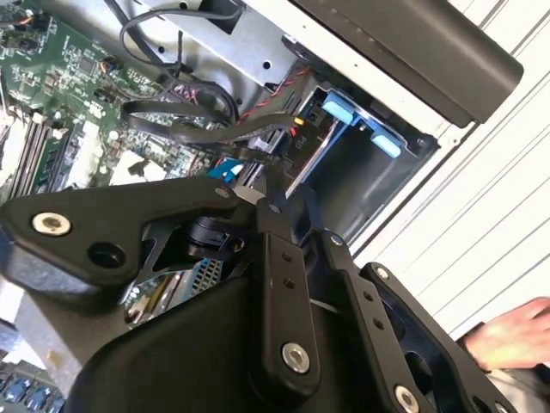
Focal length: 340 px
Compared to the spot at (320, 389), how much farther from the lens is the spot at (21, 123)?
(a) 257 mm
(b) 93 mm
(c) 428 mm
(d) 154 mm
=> (a) 257 mm
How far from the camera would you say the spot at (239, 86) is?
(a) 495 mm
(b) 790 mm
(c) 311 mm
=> (c) 311 mm
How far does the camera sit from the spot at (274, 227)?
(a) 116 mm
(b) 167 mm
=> (a) 116 mm
